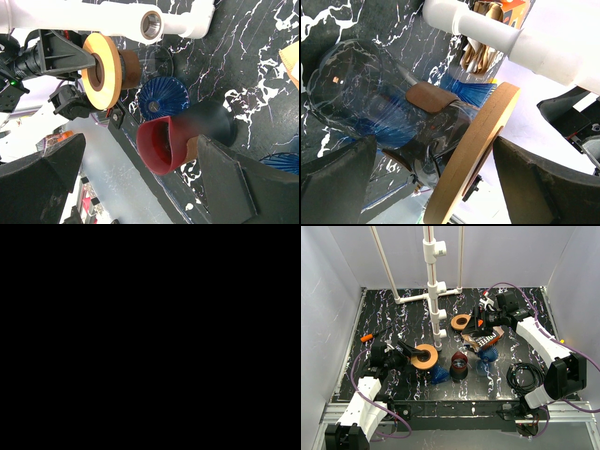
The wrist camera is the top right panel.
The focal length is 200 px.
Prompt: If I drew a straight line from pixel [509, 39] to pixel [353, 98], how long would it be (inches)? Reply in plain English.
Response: Roughly 5.8 inches in a straight line.

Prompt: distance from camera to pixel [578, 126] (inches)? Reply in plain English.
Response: I'd say 14.6 inches.

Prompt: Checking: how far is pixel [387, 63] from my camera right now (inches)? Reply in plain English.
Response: Roughly 6.2 inches from the viewpoint.

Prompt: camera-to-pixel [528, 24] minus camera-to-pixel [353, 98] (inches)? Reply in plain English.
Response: 27.3 inches behind.

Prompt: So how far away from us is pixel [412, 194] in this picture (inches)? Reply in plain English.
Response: Maybe 23.9 inches.

